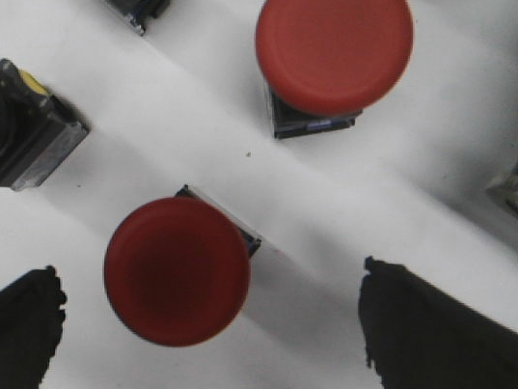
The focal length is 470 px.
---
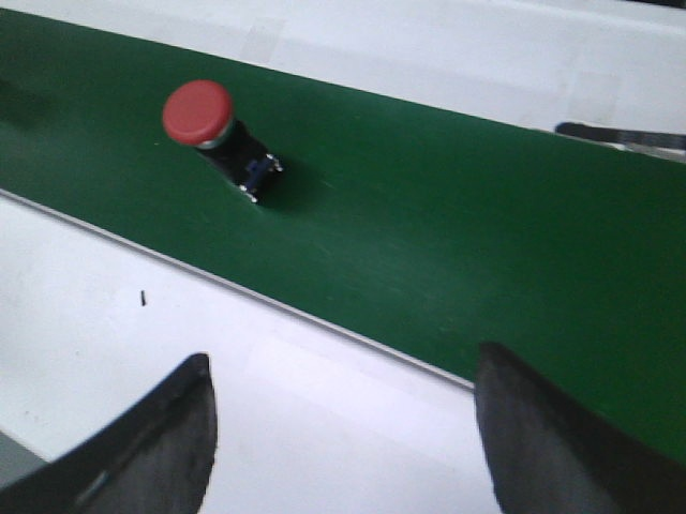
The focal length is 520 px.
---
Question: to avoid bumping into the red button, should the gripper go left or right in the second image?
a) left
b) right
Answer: b

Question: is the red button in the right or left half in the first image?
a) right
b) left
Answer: b

